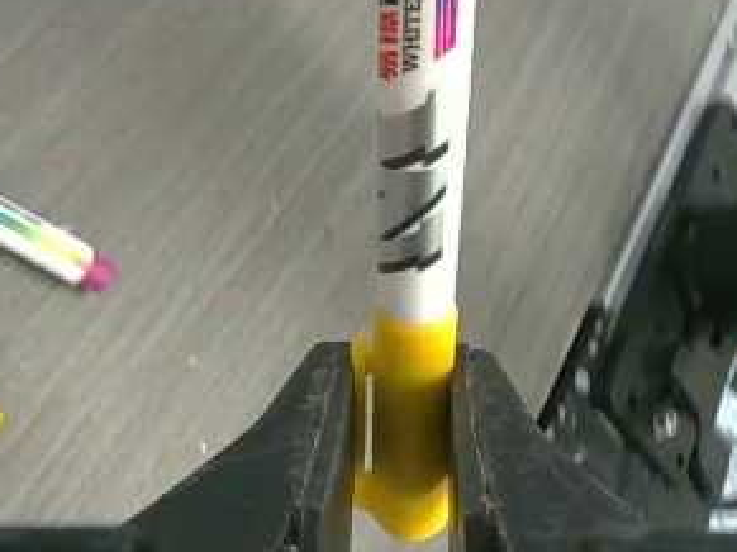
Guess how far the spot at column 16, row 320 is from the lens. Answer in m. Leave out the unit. 0.247
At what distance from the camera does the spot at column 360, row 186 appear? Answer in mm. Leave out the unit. 332
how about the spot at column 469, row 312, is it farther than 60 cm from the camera No.
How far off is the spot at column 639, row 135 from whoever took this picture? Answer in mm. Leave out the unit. 454
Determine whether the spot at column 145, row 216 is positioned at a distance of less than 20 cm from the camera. No.
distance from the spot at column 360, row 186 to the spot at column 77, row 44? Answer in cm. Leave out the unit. 10.3
